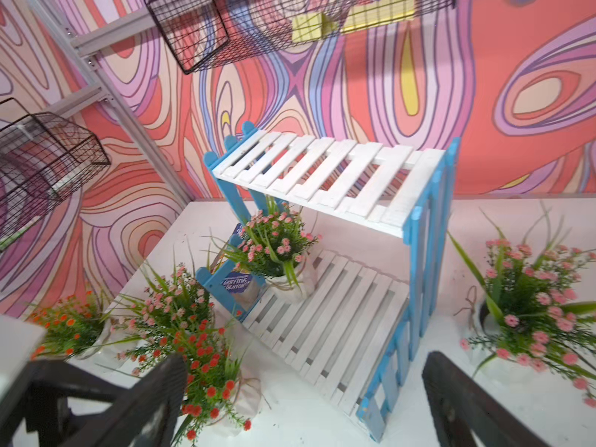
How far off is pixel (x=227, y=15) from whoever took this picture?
19.3 inches
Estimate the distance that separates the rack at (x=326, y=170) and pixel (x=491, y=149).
16.6 inches
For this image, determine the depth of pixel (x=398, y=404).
13.6 inches
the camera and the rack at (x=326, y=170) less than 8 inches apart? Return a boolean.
False
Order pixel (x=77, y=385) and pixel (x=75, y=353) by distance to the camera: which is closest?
Pixel (x=77, y=385)
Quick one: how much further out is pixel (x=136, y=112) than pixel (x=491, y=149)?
10.1 inches
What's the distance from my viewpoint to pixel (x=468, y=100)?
17.8 inches
